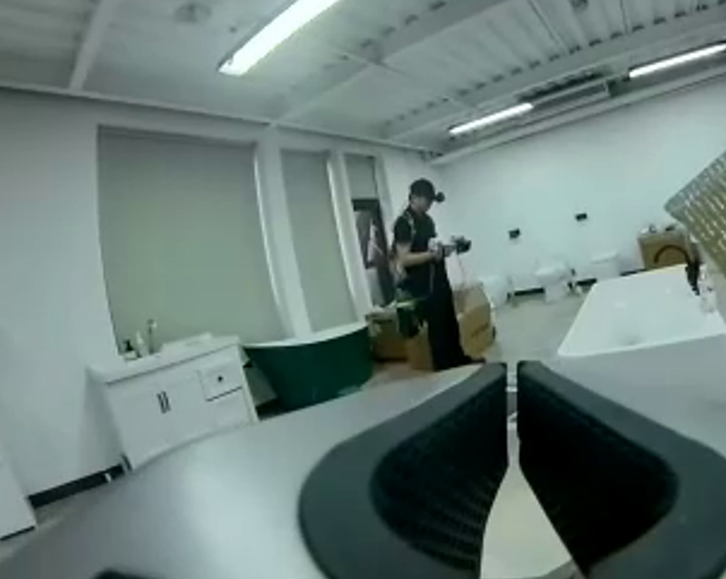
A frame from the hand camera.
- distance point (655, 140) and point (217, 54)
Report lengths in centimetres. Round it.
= 489
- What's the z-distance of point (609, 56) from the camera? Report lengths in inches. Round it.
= 100
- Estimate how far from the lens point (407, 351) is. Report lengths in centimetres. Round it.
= 373
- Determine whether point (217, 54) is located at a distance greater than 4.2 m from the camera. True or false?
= False
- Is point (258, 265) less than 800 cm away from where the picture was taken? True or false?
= True
